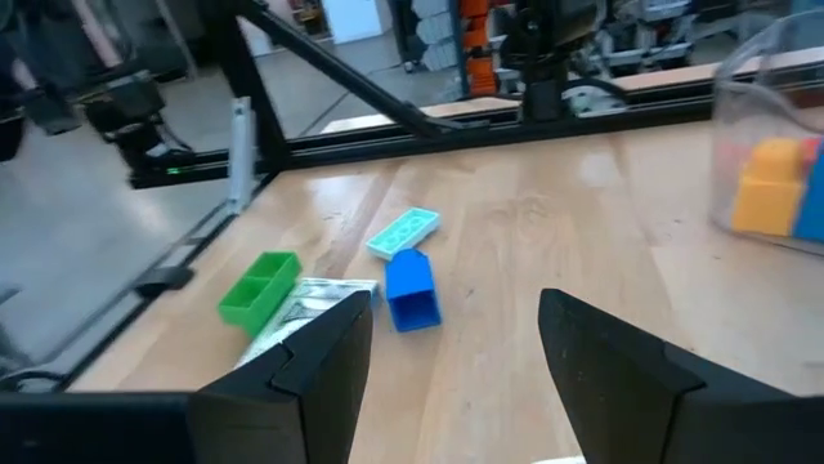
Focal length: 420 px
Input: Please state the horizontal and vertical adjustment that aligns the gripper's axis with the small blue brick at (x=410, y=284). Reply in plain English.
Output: It's 1.4 centimetres left and 7.0 centimetres down in the gripper's frame.
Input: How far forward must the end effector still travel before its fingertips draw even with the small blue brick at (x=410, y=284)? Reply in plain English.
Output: Still 14.6 centimetres.
